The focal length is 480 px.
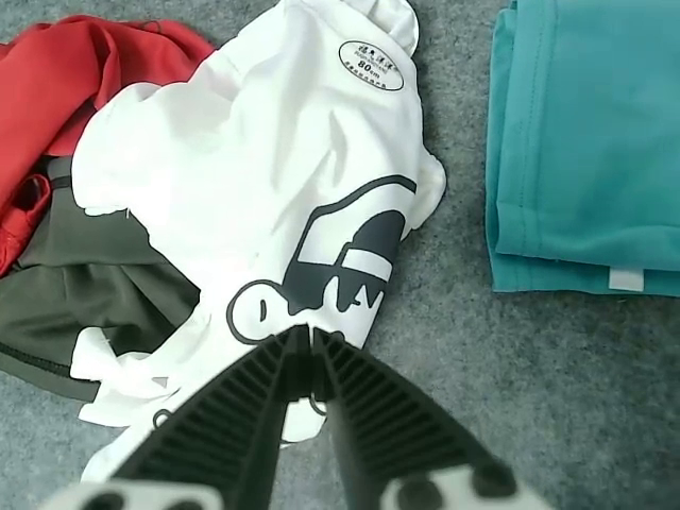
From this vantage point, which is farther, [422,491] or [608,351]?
[608,351]

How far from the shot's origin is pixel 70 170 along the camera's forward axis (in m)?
0.238

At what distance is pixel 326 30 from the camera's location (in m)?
0.219

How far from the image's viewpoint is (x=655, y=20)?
230mm

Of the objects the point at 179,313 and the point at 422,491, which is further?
the point at 179,313

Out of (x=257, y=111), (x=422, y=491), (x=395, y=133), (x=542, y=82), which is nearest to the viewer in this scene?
(x=422, y=491)

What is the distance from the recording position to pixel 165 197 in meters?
0.180

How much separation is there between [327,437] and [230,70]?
0.191 m

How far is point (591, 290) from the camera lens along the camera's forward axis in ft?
0.731

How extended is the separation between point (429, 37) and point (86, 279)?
21.9 cm

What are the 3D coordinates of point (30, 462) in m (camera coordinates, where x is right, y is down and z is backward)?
(-0.180, 0.121, -0.279)

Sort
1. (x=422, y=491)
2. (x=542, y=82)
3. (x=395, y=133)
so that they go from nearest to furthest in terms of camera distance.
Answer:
(x=422, y=491) < (x=395, y=133) < (x=542, y=82)

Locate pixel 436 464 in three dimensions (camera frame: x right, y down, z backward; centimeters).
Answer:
(1.7, 3.6, -8.3)

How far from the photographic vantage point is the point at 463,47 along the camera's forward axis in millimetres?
255

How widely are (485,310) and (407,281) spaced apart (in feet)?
0.134

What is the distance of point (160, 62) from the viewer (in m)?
0.261

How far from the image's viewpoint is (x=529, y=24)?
227mm

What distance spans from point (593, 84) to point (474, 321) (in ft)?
0.410

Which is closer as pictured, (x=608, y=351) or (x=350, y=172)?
(x=350, y=172)

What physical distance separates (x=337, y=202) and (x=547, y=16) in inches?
5.34

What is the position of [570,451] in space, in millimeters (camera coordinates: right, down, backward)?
(109, 92, -226)

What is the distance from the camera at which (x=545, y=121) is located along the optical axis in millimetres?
227

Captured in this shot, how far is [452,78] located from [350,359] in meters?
0.192
